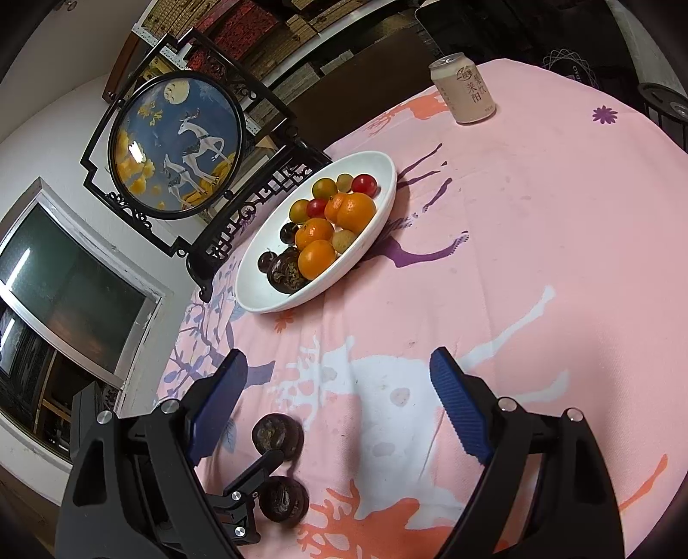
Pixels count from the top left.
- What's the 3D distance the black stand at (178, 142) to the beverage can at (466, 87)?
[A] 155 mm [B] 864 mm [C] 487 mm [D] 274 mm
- C
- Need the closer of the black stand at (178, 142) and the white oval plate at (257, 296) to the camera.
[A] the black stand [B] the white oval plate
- B
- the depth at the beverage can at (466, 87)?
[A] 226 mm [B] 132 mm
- A
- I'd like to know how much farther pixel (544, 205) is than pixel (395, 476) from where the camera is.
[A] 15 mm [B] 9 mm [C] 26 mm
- C
